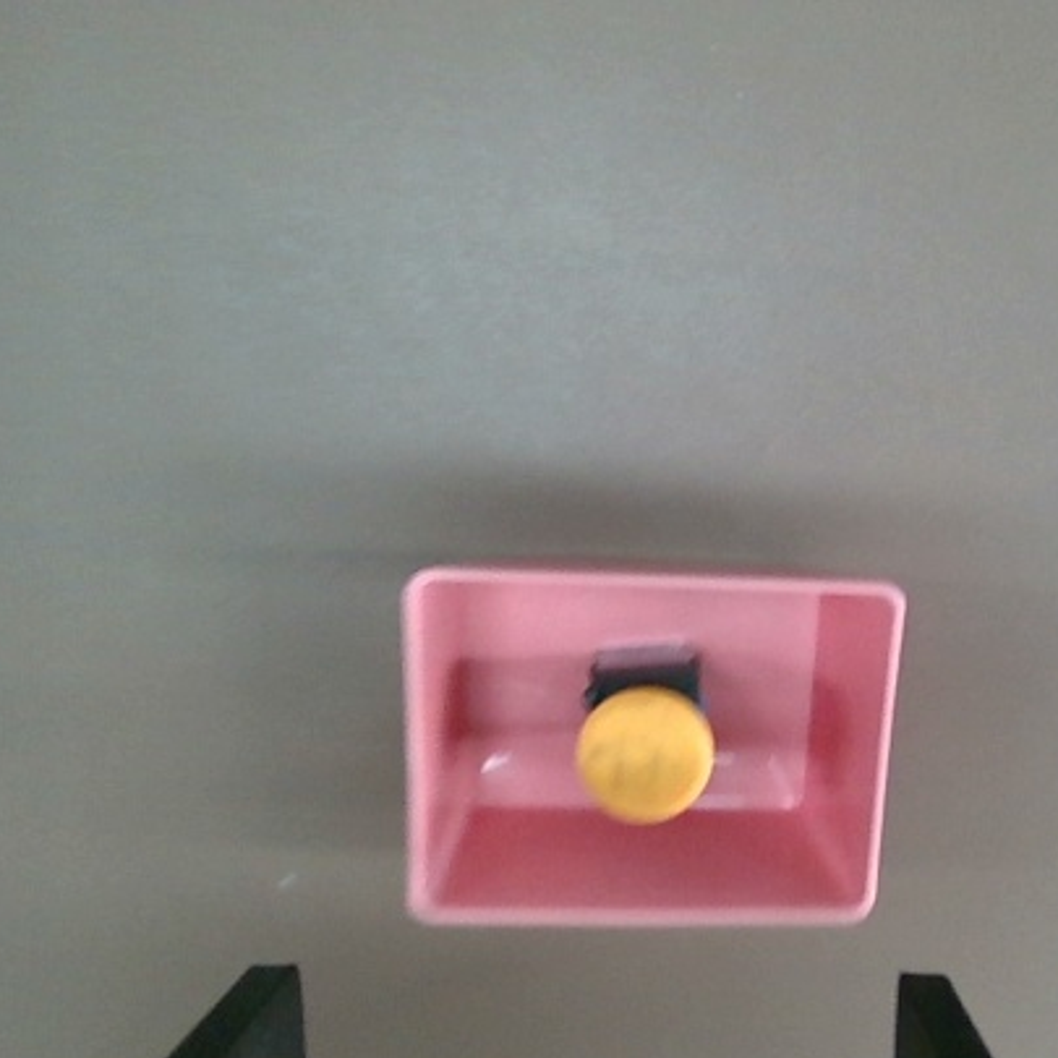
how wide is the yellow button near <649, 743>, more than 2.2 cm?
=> yes
